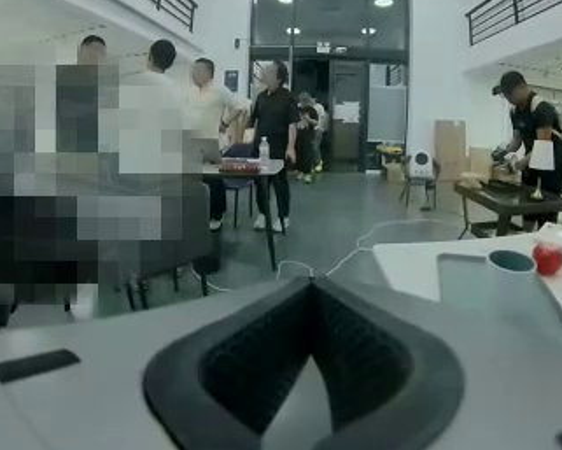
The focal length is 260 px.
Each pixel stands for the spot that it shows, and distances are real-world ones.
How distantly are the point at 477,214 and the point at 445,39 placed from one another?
12.469 feet

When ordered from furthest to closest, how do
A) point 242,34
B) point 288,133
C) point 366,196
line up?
point 242,34
point 366,196
point 288,133

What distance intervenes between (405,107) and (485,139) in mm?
1927

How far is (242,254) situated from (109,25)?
3393 mm

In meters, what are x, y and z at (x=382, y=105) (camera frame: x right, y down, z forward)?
(2.145, -2.450, 4.905)

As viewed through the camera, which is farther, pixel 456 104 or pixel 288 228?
pixel 456 104

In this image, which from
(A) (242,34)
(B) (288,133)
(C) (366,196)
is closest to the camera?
(B) (288,133)

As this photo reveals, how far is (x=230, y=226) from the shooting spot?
2810mm

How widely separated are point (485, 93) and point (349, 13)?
135.94 inches

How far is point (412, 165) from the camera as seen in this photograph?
3.120 meters

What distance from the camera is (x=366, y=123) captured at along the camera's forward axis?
5.079m

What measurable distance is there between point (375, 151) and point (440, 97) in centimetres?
179.4

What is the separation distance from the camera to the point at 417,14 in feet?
12.346

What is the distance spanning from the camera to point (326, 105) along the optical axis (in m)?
5.055

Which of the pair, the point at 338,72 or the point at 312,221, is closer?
the point at 312,221

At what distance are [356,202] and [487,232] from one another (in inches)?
79.27

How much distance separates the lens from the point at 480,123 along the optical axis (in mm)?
4358

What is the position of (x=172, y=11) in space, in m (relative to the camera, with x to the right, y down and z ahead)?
(-2.189, -3.830, 3.768)

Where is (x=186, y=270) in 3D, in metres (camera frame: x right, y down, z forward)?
(-0.711, 0.358, 2.026)

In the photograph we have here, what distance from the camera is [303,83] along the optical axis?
16.196 ft

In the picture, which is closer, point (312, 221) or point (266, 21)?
point (312, 221)

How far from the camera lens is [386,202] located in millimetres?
3557

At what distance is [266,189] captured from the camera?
1828 millimetres
